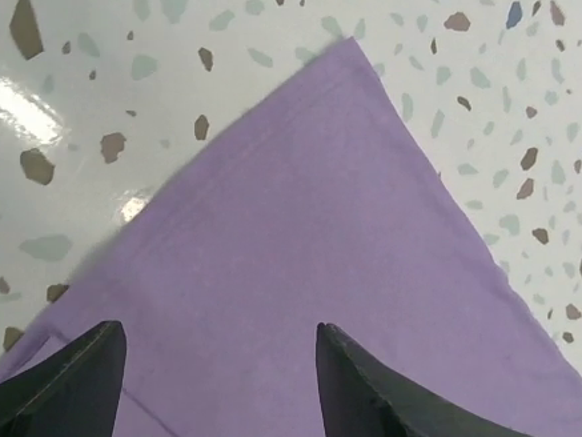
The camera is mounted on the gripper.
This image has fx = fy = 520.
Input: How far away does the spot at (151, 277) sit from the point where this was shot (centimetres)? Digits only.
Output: 27.9
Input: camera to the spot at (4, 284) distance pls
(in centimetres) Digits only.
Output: 24.6
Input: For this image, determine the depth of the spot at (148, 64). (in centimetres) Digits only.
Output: 27.5
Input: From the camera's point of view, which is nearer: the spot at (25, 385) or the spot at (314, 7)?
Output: spot at (25, 385)
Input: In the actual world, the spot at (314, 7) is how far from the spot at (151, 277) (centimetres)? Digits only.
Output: 18.7
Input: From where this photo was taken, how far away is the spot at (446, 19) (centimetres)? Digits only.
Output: 36.5
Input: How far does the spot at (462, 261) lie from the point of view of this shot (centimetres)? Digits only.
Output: 38.1
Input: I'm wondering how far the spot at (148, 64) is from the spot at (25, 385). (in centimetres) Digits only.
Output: 21.9
